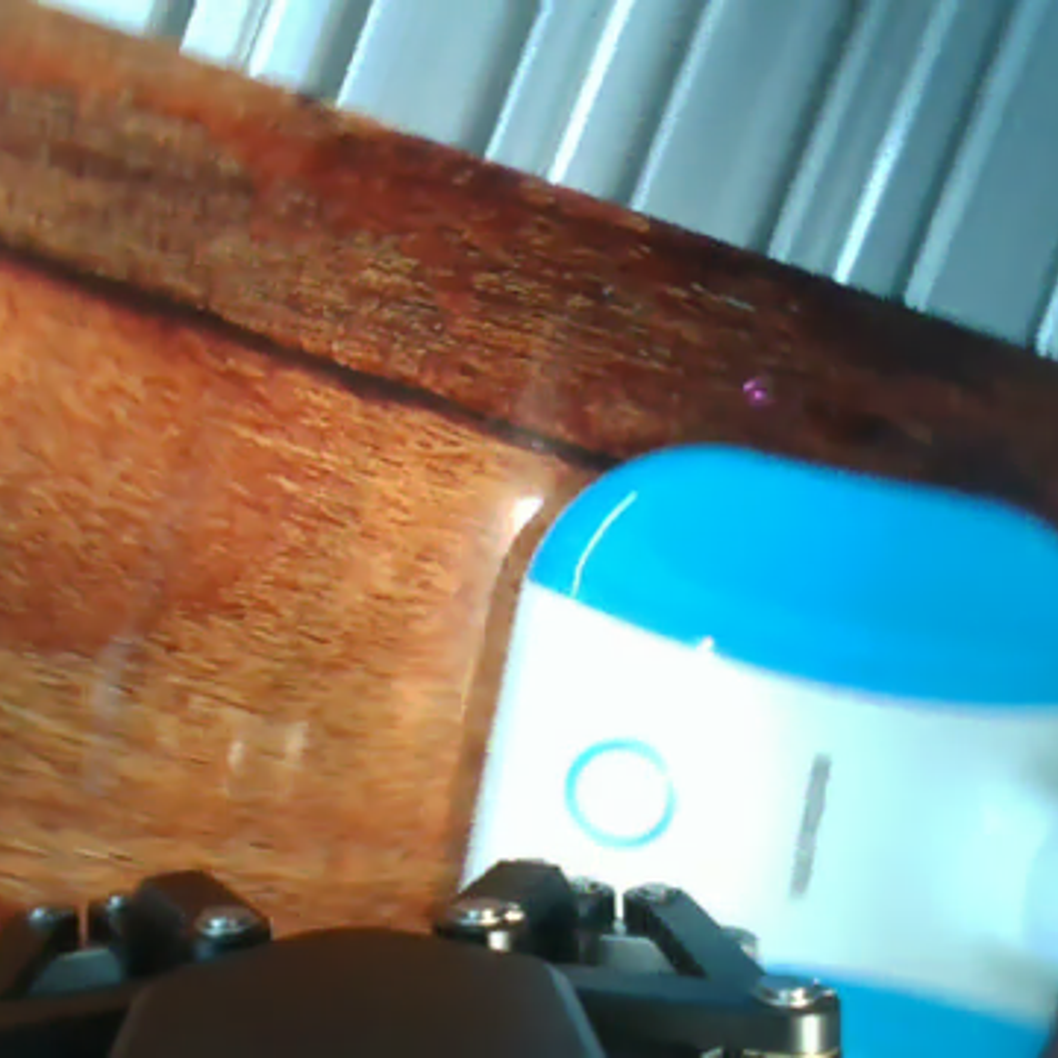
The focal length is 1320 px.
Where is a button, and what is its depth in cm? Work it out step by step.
Position in the image: (618, 792)
Edges: (568, 794), (674, 794)
Size in pixels = 674 − 568 = 106 px
True size ≈ 2.5 cm
Distance from the camera = focal length × true size / size in pixels = 1320 × 2.5 / 106 = 31.1 cm
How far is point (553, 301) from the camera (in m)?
0.340
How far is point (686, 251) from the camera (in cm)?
34.2
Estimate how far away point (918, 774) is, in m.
0.323
